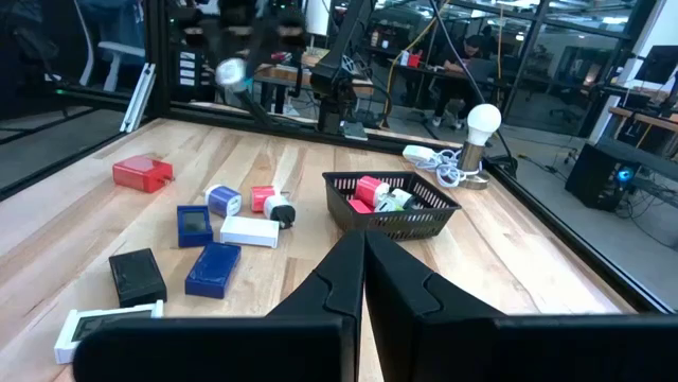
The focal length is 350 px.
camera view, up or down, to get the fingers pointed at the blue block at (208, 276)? down
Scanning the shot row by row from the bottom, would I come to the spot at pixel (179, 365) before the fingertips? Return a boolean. true
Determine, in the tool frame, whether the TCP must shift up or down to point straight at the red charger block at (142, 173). down
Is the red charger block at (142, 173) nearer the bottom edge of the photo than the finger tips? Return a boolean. false
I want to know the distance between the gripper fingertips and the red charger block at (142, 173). 42.1 cm
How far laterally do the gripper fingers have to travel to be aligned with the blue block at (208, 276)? left: 12.7 cm
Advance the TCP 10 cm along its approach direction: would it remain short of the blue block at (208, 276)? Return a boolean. true
